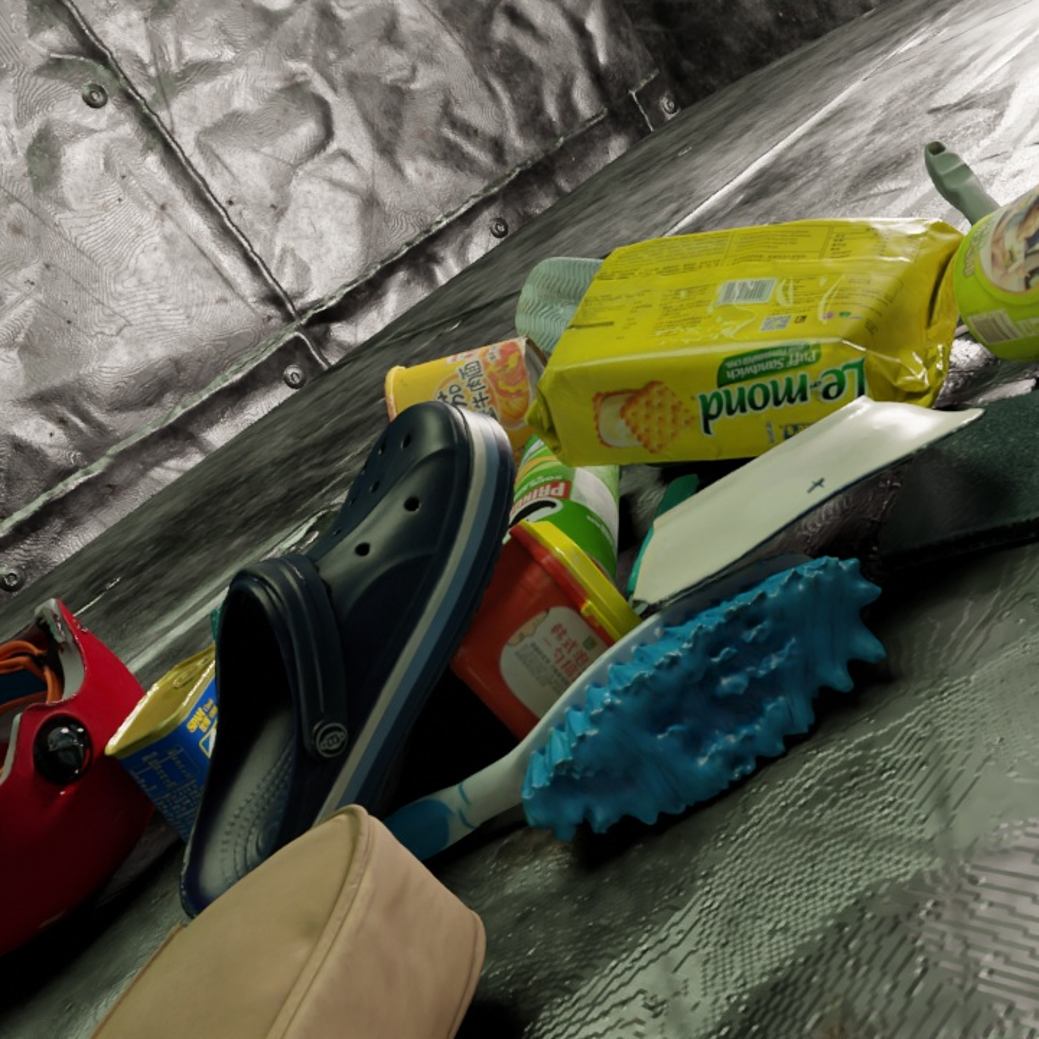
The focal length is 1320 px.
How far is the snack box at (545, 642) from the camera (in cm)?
61.8
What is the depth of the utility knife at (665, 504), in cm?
75.5
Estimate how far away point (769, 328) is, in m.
0.72
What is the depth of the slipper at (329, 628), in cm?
58.0
